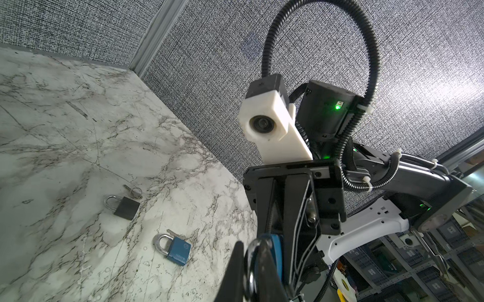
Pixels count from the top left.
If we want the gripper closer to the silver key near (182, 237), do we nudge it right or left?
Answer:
Left
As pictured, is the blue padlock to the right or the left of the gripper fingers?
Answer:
Left
